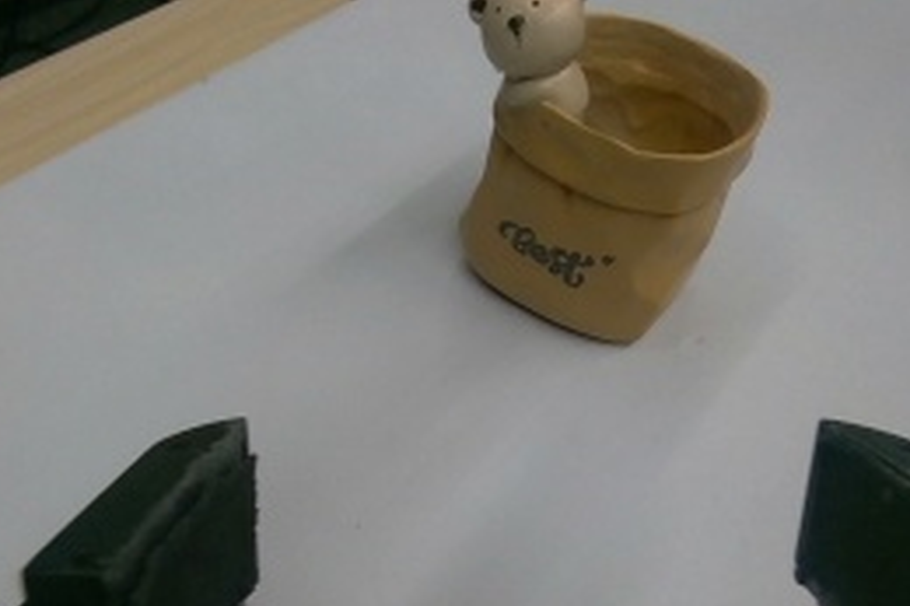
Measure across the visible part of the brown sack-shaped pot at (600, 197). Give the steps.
True size ≈ 7.2 cm
Edge pixels: (495, 116), (711, 224)
Apparent size = √((711 - 495)² + (224 - 116)²) = 241 px
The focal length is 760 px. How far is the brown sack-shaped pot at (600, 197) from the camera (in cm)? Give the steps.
Distance = focal length × true size / apparent size = 760 × 7.2 / 241 = 22.7 cm
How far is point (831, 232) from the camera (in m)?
0.310
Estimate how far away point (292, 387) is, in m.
0.245
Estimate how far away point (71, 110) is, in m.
0.355
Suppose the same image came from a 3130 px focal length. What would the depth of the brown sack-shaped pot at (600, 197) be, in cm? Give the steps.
Distance = focal length × true size / apparent size = 3130 × 7.2 / 241 = 93.5 cm
